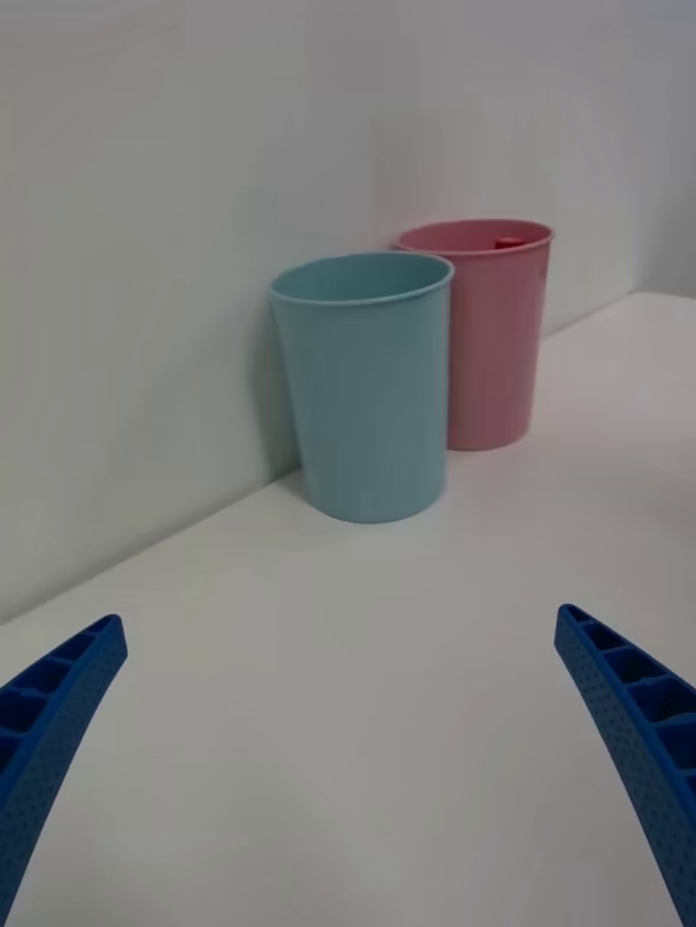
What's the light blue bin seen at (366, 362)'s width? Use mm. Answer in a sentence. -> Measured across, the light blue bin seen at (366, 362) comes to 143 mm.
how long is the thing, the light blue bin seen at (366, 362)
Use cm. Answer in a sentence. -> The actual length of the light blue bin seen at (366, 362) is close to 26.7 cm.
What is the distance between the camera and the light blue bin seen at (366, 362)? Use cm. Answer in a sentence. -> The light blue bin seen at (366, 362) sits 46.6 cm from the camera.
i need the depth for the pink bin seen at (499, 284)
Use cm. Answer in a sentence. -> From the lens, the pink bin seen at (499, 284) is about 54.4 cm away.
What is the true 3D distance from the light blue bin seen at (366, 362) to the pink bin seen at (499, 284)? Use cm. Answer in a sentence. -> The Euclidean distance from the light blue bin seen at (366, 362) to the pink bin seen at (499, 284) measures 17.7 cm.
